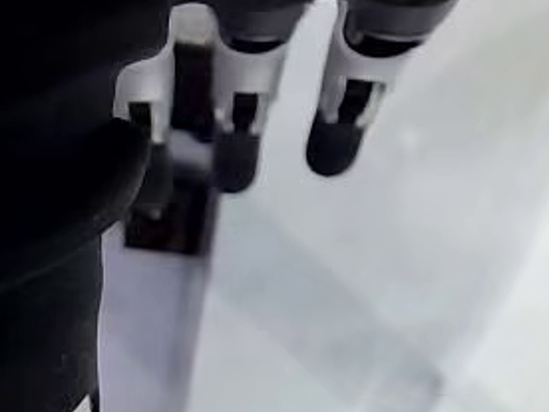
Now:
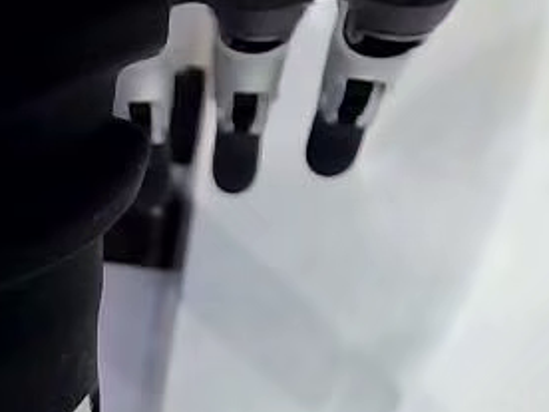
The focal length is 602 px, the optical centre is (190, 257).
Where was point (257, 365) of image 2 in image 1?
[289, 353]
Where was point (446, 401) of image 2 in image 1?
[495, 389]
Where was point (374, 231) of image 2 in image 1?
[414, 210]
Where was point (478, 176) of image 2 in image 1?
[528, 148]
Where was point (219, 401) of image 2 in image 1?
[249, 391]
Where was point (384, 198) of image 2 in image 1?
[425, 174]
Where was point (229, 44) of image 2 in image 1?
on the gripper
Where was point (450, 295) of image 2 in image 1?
[498, 276]
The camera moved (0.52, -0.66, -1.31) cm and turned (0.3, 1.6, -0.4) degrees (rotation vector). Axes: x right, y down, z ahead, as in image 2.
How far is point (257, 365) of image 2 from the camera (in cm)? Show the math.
In image 1: (289, 353)
Lens distortion: small
Without the rotation = (289, 353) rotated by (-0.3, -1.6, 0.4) degrees = (271, 356)
Parallax in x = 271 - 257 = 14 px
Pixels from centre = 271 - 190 = 81 px
Depth = (focal length * move right - pixels from centre * move ahead) / parallax = (602 * 0.52 - 81 * (-1.31)) / 14 = (313.04 - (-106.11)) / 14 = 419.15 / 14 = 29.9 cm
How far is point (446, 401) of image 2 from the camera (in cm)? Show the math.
In image 1: (495, 389)
Lens distortion: small
Without the rotation = (495, 389) rotated by (-0.3, -1.6, 0.4) degrees = (474, 393)
Parallax in x = 474 - 446 = 28 px
Pixels from centre = 474 - 190 = 284 px
Depth = (focal length * move right - pixels from centre * move ahead) / parallax = (602 * 0.52 - 284 * (-1.31)) / 28 = (313.04 - (-372.04)) / 28 = 685.08 / 28 = 24.5 cm
